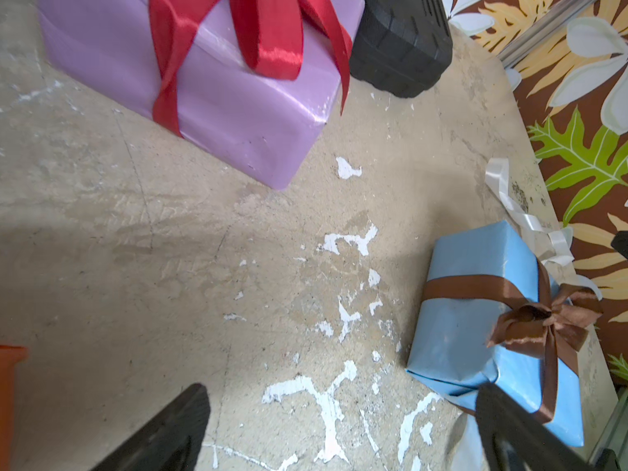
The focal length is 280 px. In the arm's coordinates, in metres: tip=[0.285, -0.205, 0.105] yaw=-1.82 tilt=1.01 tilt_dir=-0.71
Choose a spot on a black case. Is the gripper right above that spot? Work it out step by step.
Black case: at (402, 53)
Going straight down, the gripper lands at: (258, 385)
Offset right in the image ≈ 0.092 m
Offset up in the image ≈ 0.278 m
Image right, in the arm's axes = (cos(yaw), sin(yaw)) = (cos(-1.82), sin(-1.82)) = (-0.247, -0.969)
Image up, in the arm's axes = (-sin(yaw), cos(yaw)) = (0.969, -0.247)
Move = offset right · image right + offset up · image up = 0.092 · (-0.247, -0.969) + 0.278 · (0.969, -0.247) = (0.247, -0.158) m
New position = tip + move = (0.285, -0.205) + (0.247, -0.158) = (0.532, -0.363) m
Length of the move = √(0.247² + (-0.158)²) = 0.293 m
Lined up (within 0.02 m)? 0.293 ≥ 0.02, so no
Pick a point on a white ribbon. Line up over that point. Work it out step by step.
White ribbon: at (497, 171)
Going straight down, the gripper lands at: (258, 385)
Offset right in the image ≈ 0.324 m
Offset up in the image ≈ 0.260 m
Image right, in the arm's axes = (cos(yaw), sin(yaw)) = (cos(-1.82), sin(-1.82)) = (-0.247, -0.969)
Image up, in the arm's axes = (-sin(yaw), cos(yaw)) = (0.969, -0.247)
Move = offset right · image right + offset up · image up = 0.324 · (-0.247, -0.969) + 0.260 · (0.969, -0.247) = (0.172, -0.378) m
New position = tip + move = (0.285, -0.205) + (0.172, -0.378) = (0.457, -0.583) m
Length of the move = √(0.172² + (-0.378)²) = 0.415 m
Lined up before the move (within 0.02 m)? 0.415 ≥ 0.02, so no
